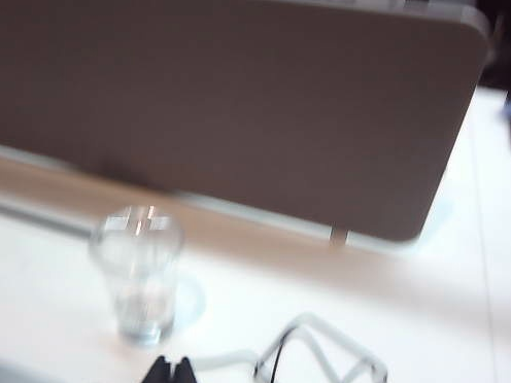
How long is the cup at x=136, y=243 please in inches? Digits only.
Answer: 5.8
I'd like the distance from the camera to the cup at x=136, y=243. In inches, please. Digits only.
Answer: 18.3
